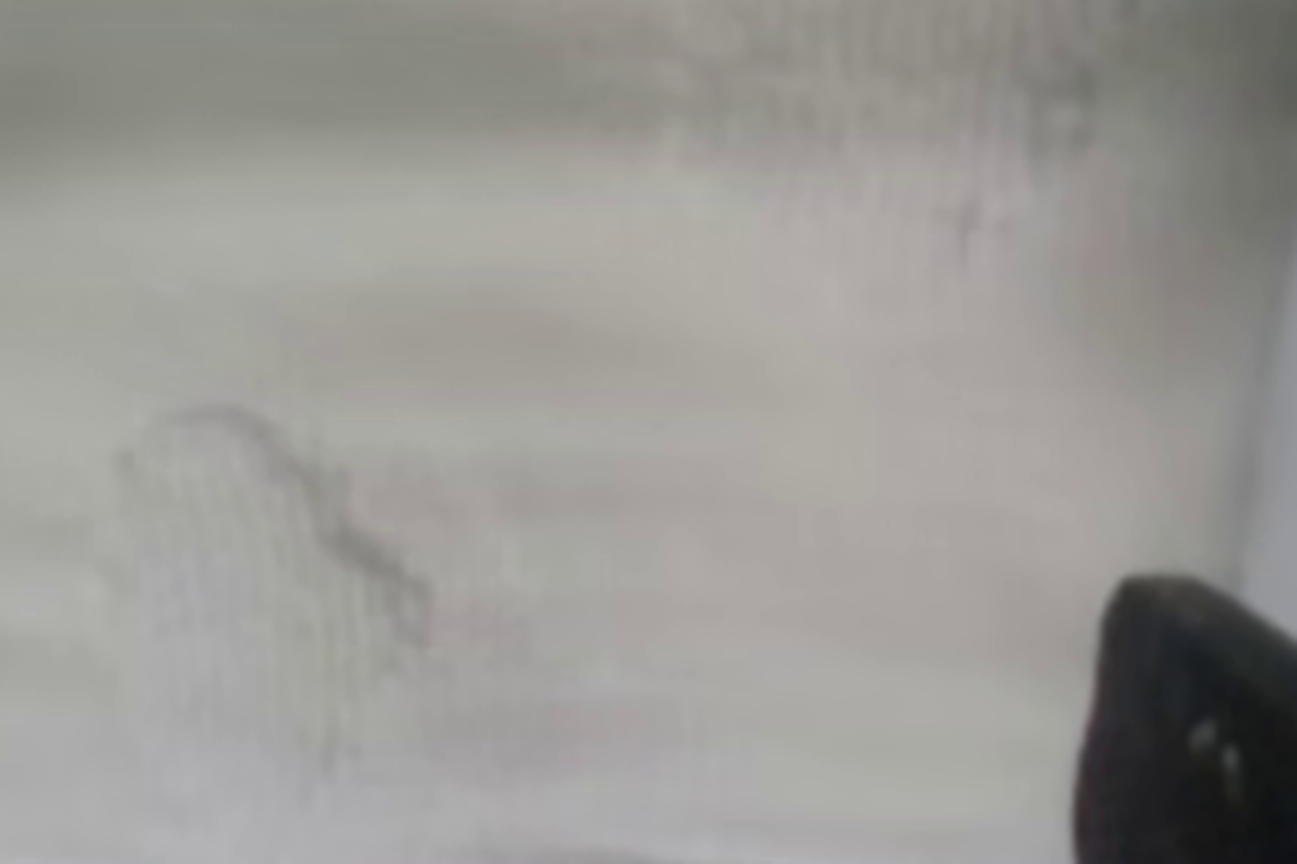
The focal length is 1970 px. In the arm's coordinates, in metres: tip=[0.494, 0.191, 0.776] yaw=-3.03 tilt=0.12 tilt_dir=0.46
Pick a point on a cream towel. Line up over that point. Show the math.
Cream towel: pixel (376, 148)
Going straight down, the gripper lands at: (445, 430)
Gap right in the picture ≈ -0.006 m
Gap up in the picture ≈ 0.023 m
Picture right, in the arm's axes = (cos(yaw), sin(yaw)) = (cos(-3.03), sin(-3.03)) = (-0.994, -0.111)
Picture up, in the arm's axes = (-sin(yaw), cos(yaw)) = (0.111, -0.994)
Move = gap right × picture right + gap up × picture up = -0.006 × (-0.994, -0.111) + 0.023 × (0.111, -0.994) = (0.009, -0.022) m
New position = tip + move = (0.494, 0.191) + (0.009, -0.022) = (0.503, 0.169) m
Distance to move = √(0.009² + (-0.022)²) = 0.024 m
Lined up already (within 0.02 m)? 0.024 ≥ 0.02, so no
